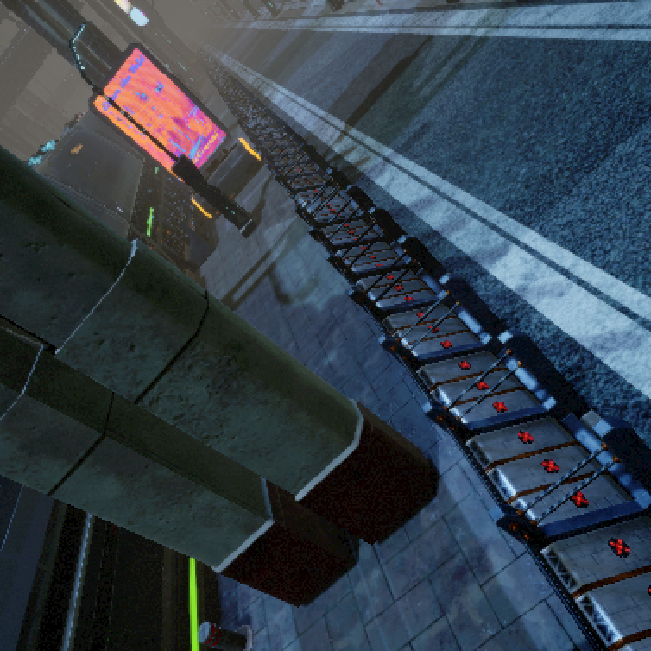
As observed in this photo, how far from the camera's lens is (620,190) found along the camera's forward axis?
20.6 feet

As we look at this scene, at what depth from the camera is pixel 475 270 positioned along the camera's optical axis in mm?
7291

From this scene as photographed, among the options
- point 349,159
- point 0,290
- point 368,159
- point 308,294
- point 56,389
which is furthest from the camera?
point 349,159

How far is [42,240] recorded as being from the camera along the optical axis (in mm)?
3632

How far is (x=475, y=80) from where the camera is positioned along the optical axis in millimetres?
10780

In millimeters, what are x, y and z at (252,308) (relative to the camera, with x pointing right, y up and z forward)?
(-1567, 314, 12087)

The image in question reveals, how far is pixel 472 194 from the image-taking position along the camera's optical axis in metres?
8.47

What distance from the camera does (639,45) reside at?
303 inches

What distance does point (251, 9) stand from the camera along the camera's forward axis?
160ft

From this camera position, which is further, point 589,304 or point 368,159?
point 368,159

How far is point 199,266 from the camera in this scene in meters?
17.1

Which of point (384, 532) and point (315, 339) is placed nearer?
point (384, 532)

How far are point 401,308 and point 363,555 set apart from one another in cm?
290

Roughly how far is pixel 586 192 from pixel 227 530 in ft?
18.2

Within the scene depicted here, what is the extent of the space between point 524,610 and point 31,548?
4839 millimetres

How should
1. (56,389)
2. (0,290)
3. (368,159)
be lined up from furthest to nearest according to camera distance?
1. (368,159)
2. (56,389)
3. (0,290)

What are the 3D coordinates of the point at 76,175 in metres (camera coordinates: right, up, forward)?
(-7.88, 4.65, 18.28)

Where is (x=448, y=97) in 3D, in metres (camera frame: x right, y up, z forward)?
(2.38, 4.34, 11.23)

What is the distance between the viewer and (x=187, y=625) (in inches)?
328

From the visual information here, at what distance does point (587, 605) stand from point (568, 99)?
7.17 meters

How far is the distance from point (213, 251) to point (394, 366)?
11.0 m

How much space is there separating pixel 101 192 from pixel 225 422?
21879mm

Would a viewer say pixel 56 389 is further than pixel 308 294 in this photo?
No
